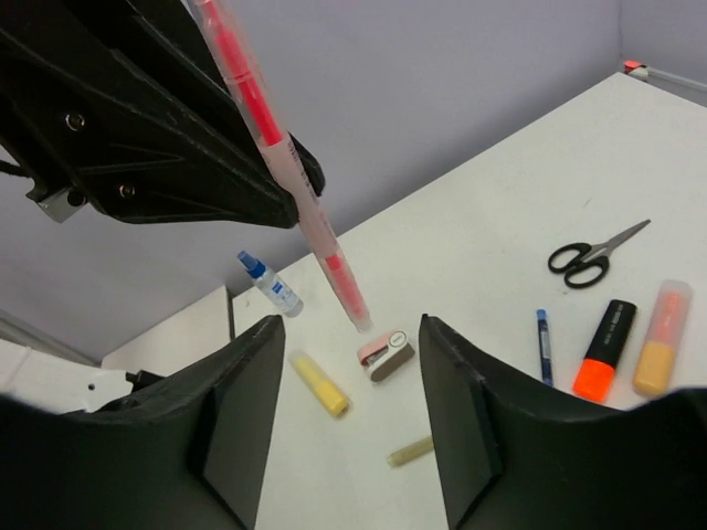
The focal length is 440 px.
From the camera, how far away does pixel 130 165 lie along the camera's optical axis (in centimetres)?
15.0

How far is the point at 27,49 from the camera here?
4.58 inches

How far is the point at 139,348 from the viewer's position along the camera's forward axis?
2.441 ft

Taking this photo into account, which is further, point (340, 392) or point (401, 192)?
point (401, 192)

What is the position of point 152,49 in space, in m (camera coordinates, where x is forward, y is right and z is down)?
(0.138, -0.063, -0.068)

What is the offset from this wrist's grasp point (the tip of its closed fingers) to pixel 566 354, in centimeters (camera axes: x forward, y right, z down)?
(27.4, 21.2, 6.9)

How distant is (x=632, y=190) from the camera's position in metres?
0.51

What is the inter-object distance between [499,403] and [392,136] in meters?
0.62

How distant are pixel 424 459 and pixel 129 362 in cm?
54.3

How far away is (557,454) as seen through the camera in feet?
0.16

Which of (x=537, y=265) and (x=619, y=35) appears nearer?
(x=537, y=265)

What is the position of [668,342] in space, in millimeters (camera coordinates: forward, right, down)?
(376, 279, 70)

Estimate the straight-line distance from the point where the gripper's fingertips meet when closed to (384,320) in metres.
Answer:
0.41

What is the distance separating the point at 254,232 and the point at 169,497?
65.1 centimetres

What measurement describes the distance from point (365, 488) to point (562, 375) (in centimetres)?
22.1

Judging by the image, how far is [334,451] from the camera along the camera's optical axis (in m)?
0.47

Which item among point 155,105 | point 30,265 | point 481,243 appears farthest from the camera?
point 30,265

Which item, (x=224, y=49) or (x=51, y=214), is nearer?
(x=224, y=49)

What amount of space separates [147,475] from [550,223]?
0.55 m

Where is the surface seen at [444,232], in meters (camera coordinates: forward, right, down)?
(0.603, 0.131, -0.042)

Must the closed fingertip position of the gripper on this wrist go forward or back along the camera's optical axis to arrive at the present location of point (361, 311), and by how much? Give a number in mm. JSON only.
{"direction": "forward", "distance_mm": 37}

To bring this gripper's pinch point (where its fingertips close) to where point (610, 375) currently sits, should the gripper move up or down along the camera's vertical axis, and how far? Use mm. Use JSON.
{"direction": "down", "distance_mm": 80}

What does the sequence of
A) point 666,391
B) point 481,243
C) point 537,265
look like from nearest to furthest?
1. point 666,391
2. point 537,265
3. point 481,243

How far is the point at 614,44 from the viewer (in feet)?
2.14

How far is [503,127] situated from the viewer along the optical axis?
0.69 metres

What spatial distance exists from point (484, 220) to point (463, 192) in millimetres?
71

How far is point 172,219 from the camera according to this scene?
164 millimetres
